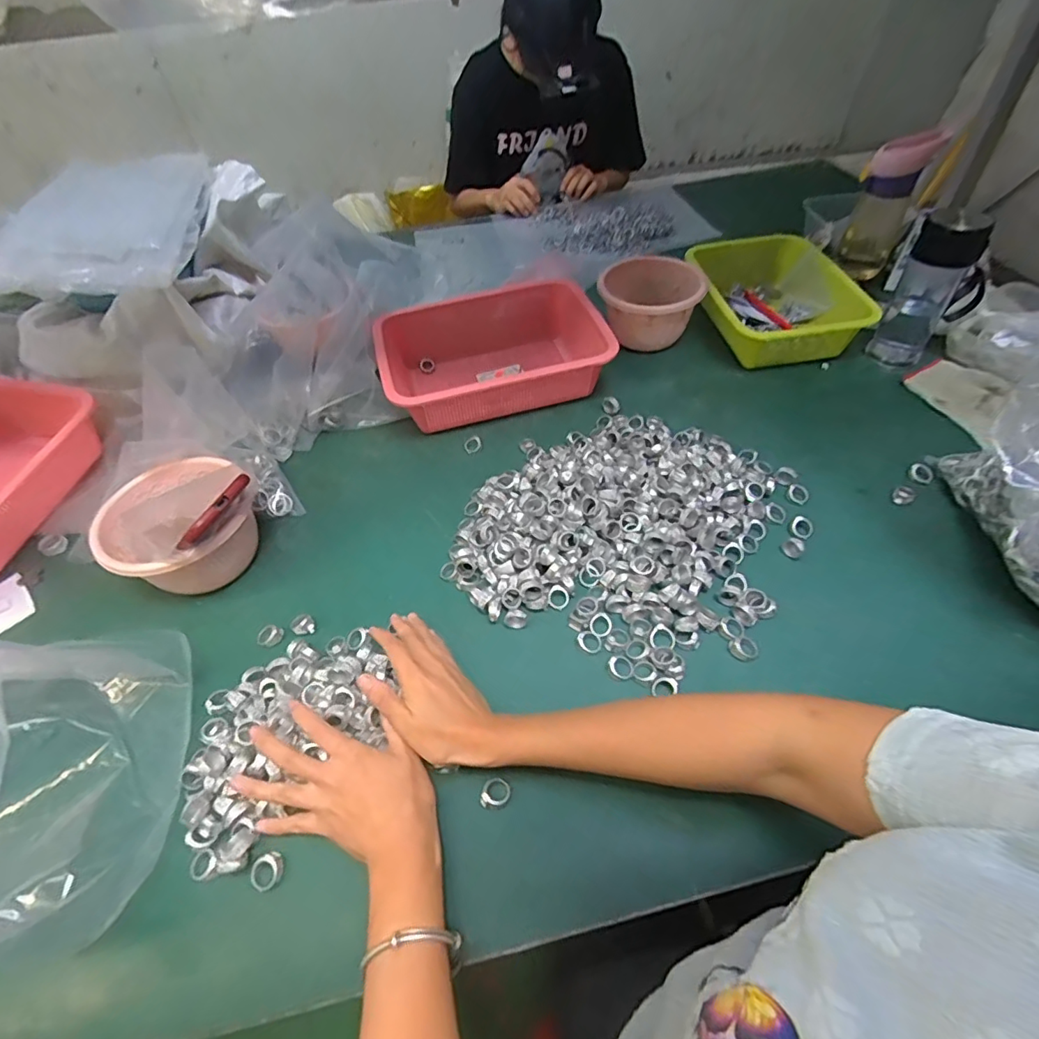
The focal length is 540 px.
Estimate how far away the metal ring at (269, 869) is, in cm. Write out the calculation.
Endpoints: (267, 852), (267, 892)
Real span ≈ 3.1 cm
Apparent span = 892 - 852 = 40 px
Distance = focal length × real span / apparent span = 540 × 3.1 / 40 = 41.9 cm
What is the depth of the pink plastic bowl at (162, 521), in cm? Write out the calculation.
Endpoints: (88, 530), (259, 530)
Real span ≈ 18.2 cm
Apparent span = 259 - 88 = 171 px
Distance = focal length × real span / apparent span = 540 × 18.2 / 171 = 57.5 cm
